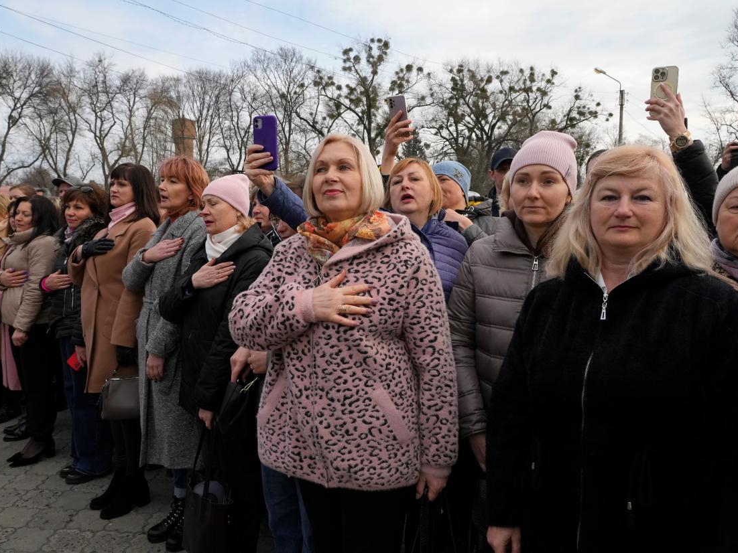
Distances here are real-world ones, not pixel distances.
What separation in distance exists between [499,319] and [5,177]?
4152 cm

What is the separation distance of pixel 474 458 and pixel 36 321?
410cm

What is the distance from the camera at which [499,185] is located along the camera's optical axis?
4985mm

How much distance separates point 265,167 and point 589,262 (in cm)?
158

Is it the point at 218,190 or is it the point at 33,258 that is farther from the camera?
the point at 33,258

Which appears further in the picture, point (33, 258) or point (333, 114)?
point (333, 114)

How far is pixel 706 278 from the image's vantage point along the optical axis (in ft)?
5.03

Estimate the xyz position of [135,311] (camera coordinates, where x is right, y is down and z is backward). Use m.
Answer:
(-1.59, 0.24, -3.62)

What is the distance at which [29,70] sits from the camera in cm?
3249

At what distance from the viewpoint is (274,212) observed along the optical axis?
2.88 m

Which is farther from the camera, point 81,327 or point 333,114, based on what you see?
point 333,114

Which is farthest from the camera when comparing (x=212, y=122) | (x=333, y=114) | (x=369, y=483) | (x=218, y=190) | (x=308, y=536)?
(x=212, y=122)

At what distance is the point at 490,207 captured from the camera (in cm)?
468

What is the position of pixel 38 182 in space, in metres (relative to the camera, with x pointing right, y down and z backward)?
(-22.70, -6.47, -36.45)

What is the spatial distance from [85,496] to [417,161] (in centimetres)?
346

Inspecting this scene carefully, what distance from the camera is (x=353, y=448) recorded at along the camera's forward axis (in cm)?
192

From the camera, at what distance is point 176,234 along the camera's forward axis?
137 inches

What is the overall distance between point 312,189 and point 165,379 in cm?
185

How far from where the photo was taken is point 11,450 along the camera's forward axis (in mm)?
4847

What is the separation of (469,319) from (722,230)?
993 millimetres

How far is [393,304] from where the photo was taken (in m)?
1.95

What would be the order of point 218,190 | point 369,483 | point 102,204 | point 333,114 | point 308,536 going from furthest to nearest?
point 333,114 > point 102,204 > point 218,190 > point 308,536 > point 369,483

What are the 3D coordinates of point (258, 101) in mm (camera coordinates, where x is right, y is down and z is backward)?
(-6932, -10990, -33092)
